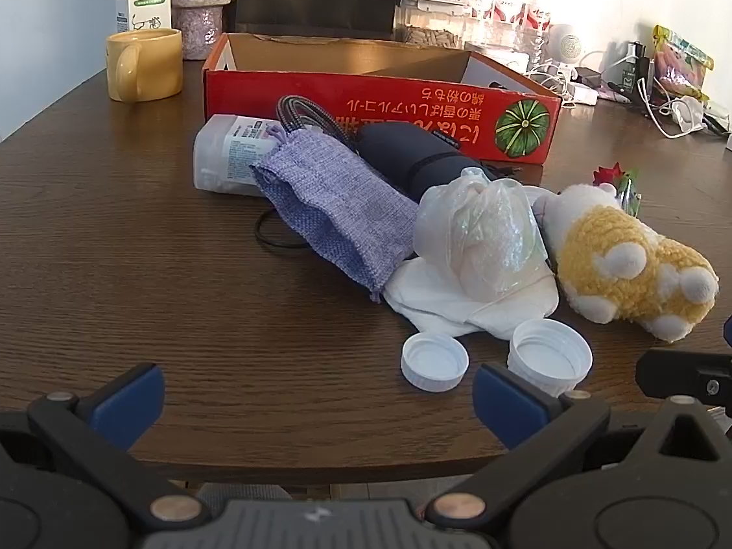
Q1. How wide is the lilac cloth from the gripper's point of view?
A1. About 8.8 cm.

Q2. Could you figure out which of the lilac cloth and the yellow mug is farther away?
A2. The yellow mug.

Q3. From where this photo was taken, how far away is the red cardboard box at [468, 97]?
A3. About 39.2 cm.

